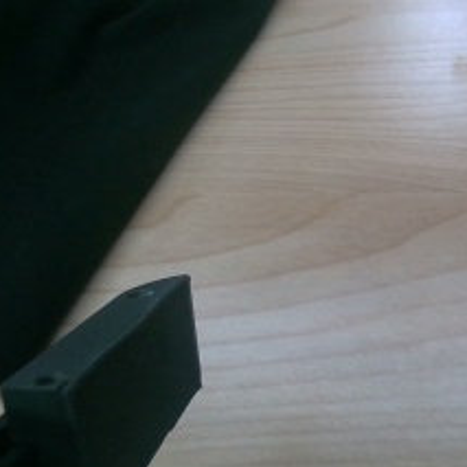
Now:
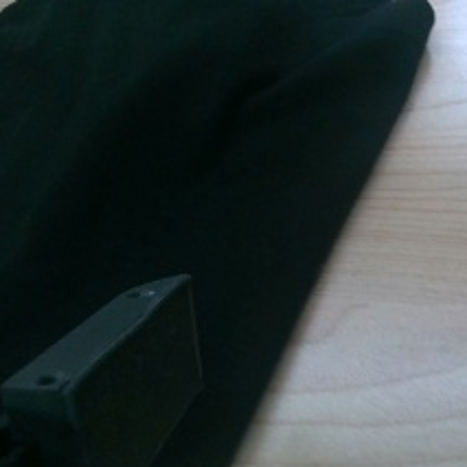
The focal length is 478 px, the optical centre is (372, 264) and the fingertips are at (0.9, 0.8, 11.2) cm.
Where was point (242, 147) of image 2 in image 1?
[101, 69]
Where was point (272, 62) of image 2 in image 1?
out of view
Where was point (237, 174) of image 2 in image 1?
[95, 92]
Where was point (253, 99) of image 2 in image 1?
[111, 26]
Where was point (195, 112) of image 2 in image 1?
[54, 36]
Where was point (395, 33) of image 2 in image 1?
out of view
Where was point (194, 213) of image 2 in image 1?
[51, 125]
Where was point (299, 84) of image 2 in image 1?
[155, 13]
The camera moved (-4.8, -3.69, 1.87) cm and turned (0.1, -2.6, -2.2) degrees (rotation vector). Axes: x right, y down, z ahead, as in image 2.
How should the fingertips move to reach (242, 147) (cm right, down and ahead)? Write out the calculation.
Match in image 1: (101, 69)
Lens distortion: small
With the camera's turn undone = (101, 69) rotated by (-0.1, 2.6, 2.2) degrees = (137, 65)
Shift in x = 137 − 242 = -105 px
Pixels from centre = 137 − 372 = -235 px
Depth = (focal length × move right − pixels from centre × move ahead) / shift = (478 × (-4.8) − (-235) × 1.87) / (-105) = (-2294.4 − (-439.45)) / (-105) = -1854.95 / (-105) = 17.7 cm
Right of the camera = (x − centre x) × depth / focal length = (242 − 372) × 17.7 / 478 = -4.8 cm
Down from the camera = (y − centre y) × depth / focal length = (147 − 264) × 17.7 / 478 = -4.3 cm
From the fingertips = (right, down, depth) − fingertips = (-4.8, -4.3, 17.7) − (0.9, 0.8, 11.2) = (-5.7, -5.1, 6.5) cm
If I closed now, would that point be between the fingertips? no
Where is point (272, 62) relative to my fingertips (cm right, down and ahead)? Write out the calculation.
Match in image 1: out of view, so can't triangulate
Estimated depth ≈ 17.8 cm
Right of the camera = (x − centre x) × depth / focal length = (272 − 372) × 17.8 / 478 = -3.7 cm
Down from the camera = (y − centre y) × depth / focal length = (62 − 264) × 17.8 / 478 = -7.5 cm
From the fingertips = (right, down, depth) − fingertips = (-3.7, -7.5, 17.8) − (0.9, 0.8, 11.2) = (-4.6, -8.3, 6.6) cm
If I closed now, would that point be between the fingertips? no
